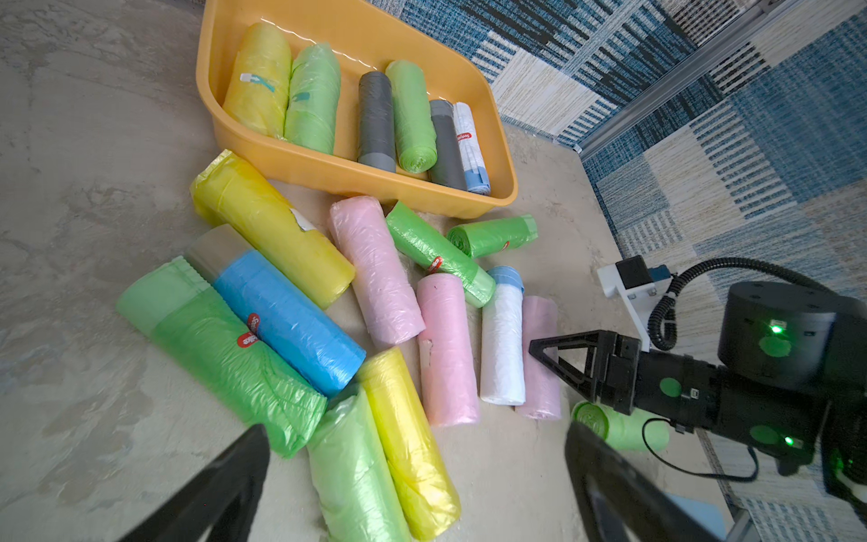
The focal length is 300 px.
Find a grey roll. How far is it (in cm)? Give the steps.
Position in the image: (377, 155)
Edges: (359, 121), (393, 122)
Apparent size = √((393 - 359)² + (122 - 121)²) = 34 px
Actual size ≈ 3.8 cm
Distance = focal length × actual size / apparent size = 300 × 3.8 / 34 = 33.5 cm
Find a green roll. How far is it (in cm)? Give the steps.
Position in the image: (420, 241)
Edges: (387, 216), (490, 298)
Apparent size = √((490 - 387)² + (298 - 216)²) = 132 px
Actual size ≈ 14.4 cm
Distance = focal length × actual size / apparent size = 300 × 14.4 / 132 = 32.7 cm
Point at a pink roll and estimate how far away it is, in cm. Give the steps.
Position in the image: (449, 398)
Edges: (420, 352), (470, 346)
Apparent size = √((470 - 420)² + (352 - 346)²) = 50 px
Actual size ≈ 4.8 cm
Distance = focal length × actual size / apparent size = 300 × 4.8 / 50 = 28.8 cm
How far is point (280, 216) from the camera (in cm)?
24.4
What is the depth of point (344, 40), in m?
0.393
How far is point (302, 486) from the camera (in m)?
0.222
